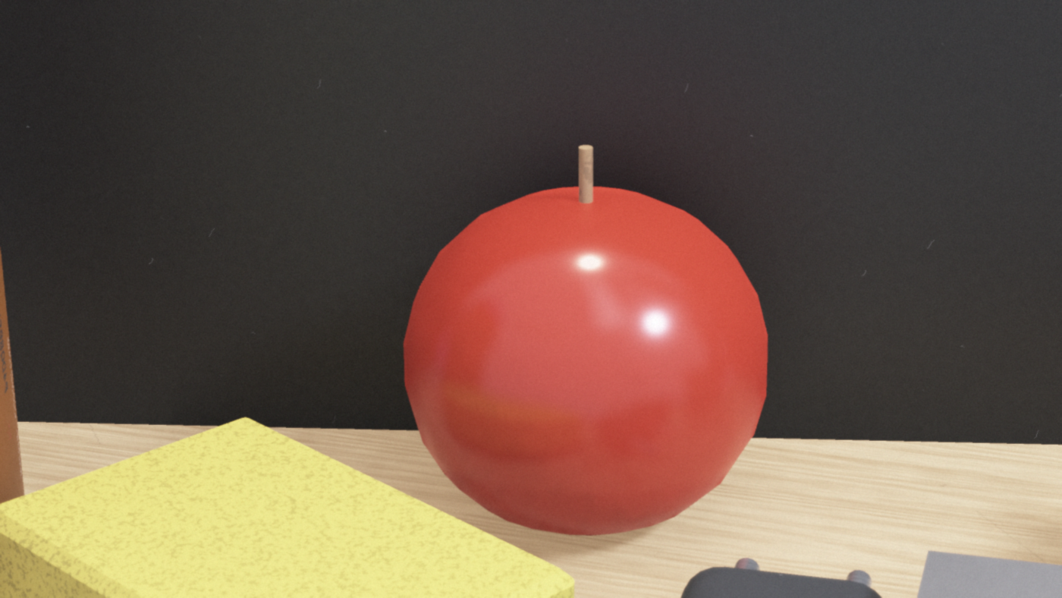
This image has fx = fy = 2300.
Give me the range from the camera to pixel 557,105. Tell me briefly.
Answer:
17.6 inches, roughly.
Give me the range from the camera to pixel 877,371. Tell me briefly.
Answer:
18.1 inches, roughly.
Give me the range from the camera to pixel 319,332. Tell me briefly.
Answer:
18.4 inches, roughly.
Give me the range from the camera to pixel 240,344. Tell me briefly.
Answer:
18.5 inches, roughly.
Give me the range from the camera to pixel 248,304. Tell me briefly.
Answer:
18.3 inches, roughly.
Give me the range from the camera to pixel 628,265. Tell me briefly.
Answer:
15.7 inches, roughly.
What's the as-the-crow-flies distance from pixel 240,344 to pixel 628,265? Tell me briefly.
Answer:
Straight line: 4.1 inches.
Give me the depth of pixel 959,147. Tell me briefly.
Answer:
Looks like 17.4 inches.
